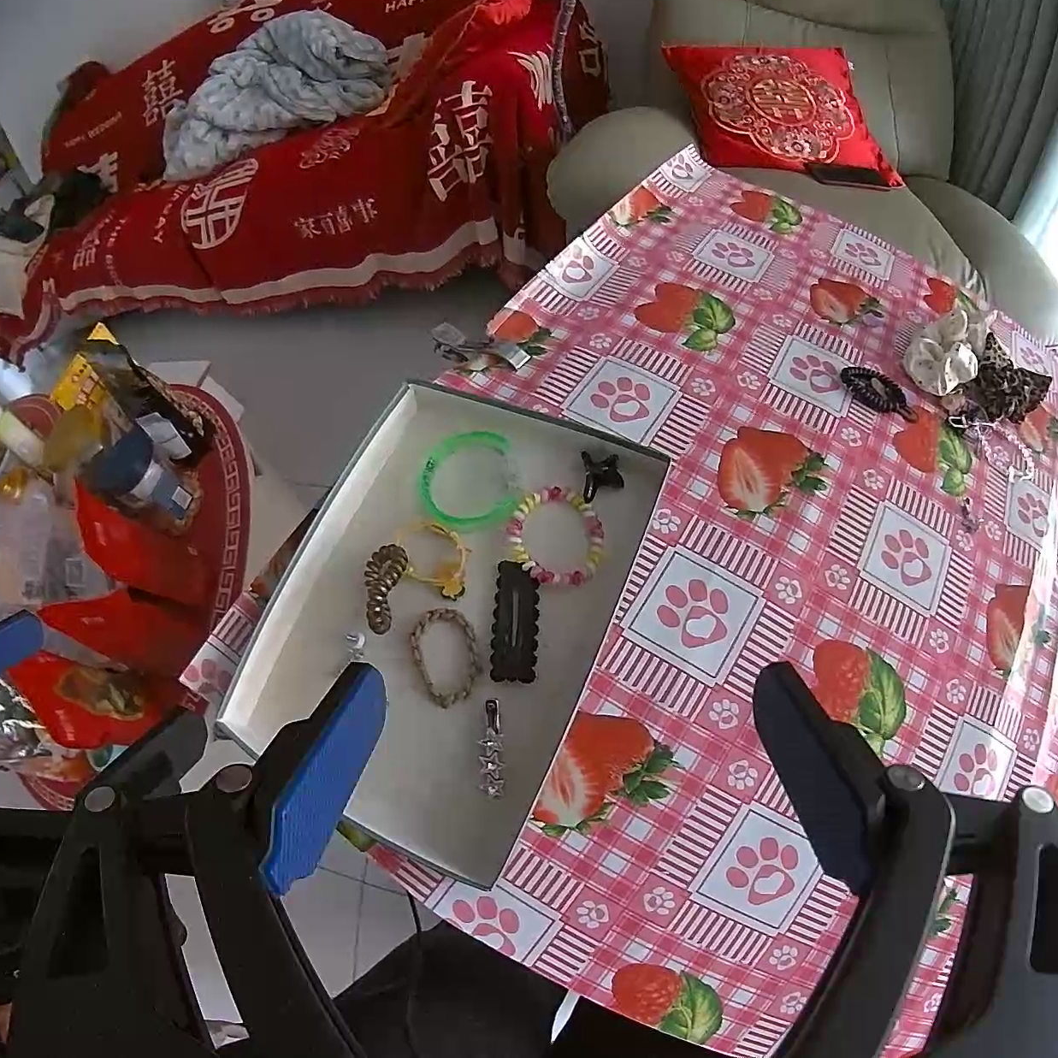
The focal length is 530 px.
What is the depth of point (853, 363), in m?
0.418
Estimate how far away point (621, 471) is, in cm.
36.6
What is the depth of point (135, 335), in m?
1.304
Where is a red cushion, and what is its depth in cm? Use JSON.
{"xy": [768, 106], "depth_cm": 72.0}
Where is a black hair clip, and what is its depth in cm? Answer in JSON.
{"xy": [877, 392], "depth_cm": 39.3}
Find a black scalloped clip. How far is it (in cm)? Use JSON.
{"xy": [517, 588], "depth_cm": 33.6}
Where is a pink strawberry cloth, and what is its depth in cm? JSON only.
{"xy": [697, 326], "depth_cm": 43.8}
